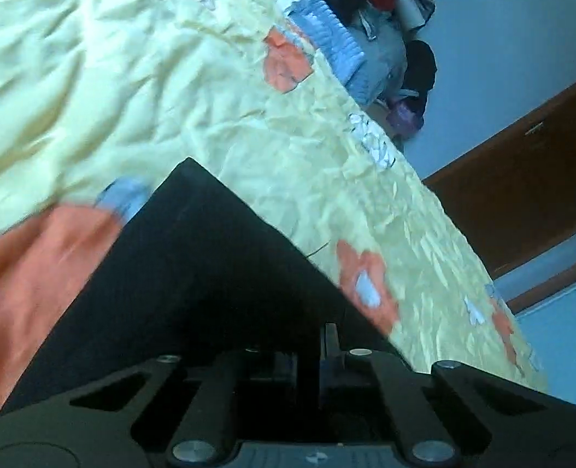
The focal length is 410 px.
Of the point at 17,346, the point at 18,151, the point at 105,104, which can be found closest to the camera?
the point at 17,346

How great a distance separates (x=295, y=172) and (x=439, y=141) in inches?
88.85

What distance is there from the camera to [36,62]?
0.200 metres

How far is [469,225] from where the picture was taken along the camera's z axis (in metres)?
2.464

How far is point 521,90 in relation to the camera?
6.709 ft

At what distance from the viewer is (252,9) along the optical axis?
1.670ft

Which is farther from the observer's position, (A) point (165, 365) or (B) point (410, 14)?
(B) point (410, 14)

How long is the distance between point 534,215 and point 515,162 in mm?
382

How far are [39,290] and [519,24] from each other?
2.553m

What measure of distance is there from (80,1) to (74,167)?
16.8 centimetres

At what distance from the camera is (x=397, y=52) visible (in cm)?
182.9

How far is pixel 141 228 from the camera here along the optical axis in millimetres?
188

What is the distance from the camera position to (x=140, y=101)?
0.255 meters

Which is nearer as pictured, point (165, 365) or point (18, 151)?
point (165, 365)

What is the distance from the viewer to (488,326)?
0.581 meters

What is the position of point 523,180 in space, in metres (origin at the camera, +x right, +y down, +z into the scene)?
(1.462, -0.339, 2.232)

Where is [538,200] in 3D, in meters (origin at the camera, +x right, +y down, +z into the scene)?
(1.589, -0.220, 2.244)

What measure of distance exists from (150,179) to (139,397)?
179 mm

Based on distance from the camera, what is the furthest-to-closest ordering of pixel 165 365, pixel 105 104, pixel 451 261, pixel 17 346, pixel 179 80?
pixel 451 261
pixel 179 80
pixel 105 104
pixel 17 346
pixel 165 365

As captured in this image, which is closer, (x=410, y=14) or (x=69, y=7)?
(x=69, y=7)

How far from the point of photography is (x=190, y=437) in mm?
65

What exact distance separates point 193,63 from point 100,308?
24.3cm

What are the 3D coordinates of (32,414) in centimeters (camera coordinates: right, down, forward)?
(-5.1, 3.5, 6.3)
